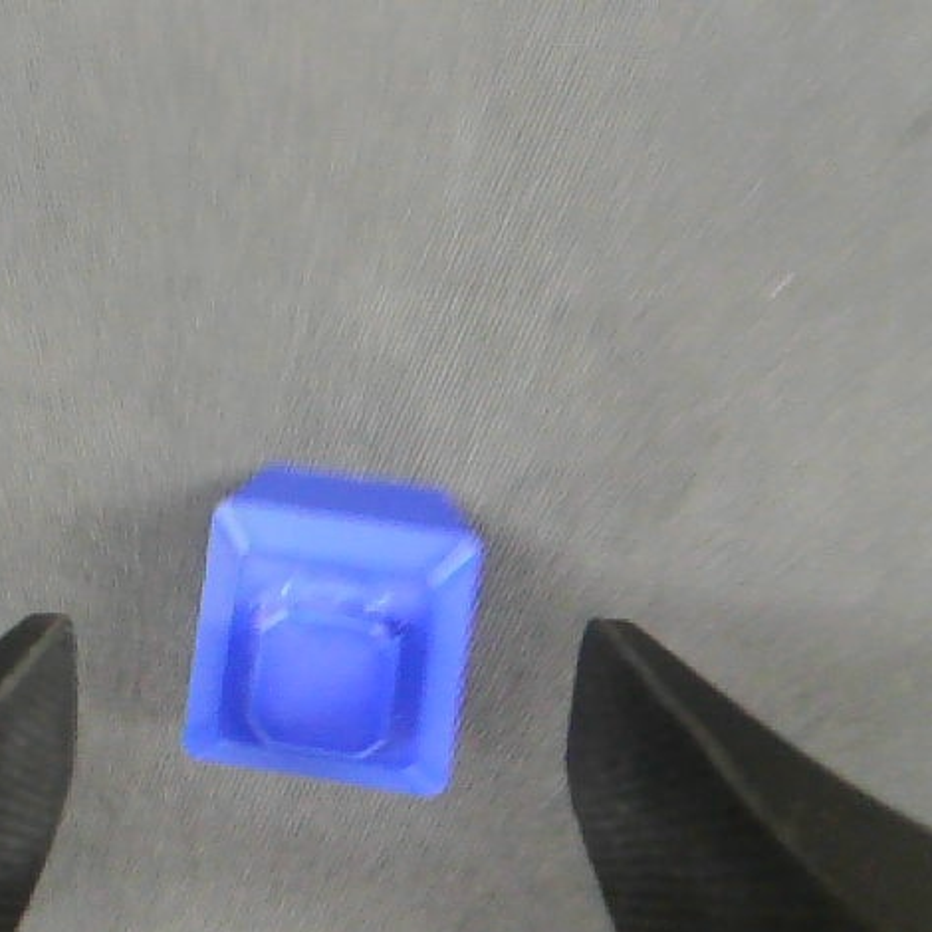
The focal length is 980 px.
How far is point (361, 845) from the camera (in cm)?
24.2
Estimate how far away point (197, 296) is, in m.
0.239
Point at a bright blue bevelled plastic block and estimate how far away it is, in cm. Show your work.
Position in the image: (338, 605)
Opposite edges: (201, 609), (466, 646)
Span in pixels = sqrt((466 - 201)^2 + (646 - 609)^2) = 268 px
True span: about 4.5 cm
Depth = focal length * true span / span in pixels = 980 * 4.5 / 268 = 16.5 cm
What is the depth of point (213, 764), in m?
0.243
